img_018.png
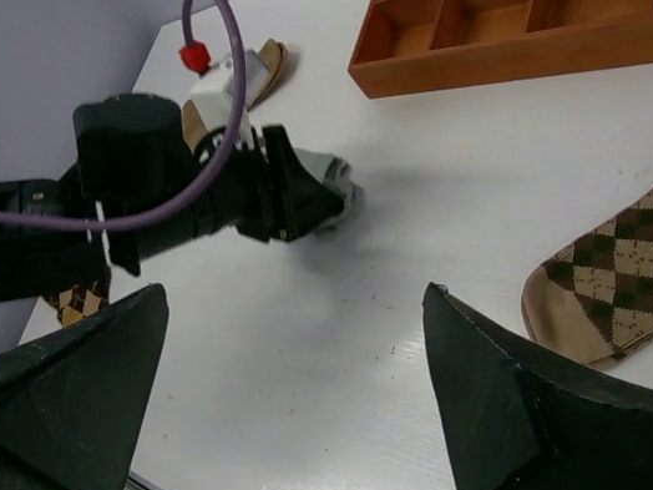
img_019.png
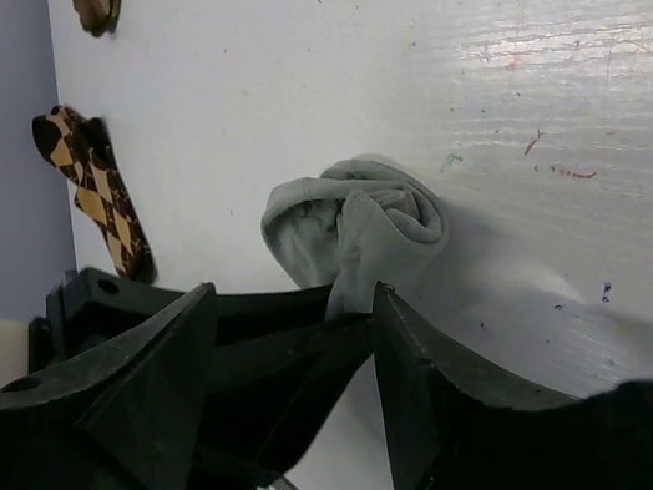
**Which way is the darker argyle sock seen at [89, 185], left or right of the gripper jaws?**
left

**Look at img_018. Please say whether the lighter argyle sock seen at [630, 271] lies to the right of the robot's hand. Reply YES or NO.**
YES

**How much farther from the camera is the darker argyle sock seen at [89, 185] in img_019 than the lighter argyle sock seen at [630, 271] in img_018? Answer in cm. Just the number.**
18.5

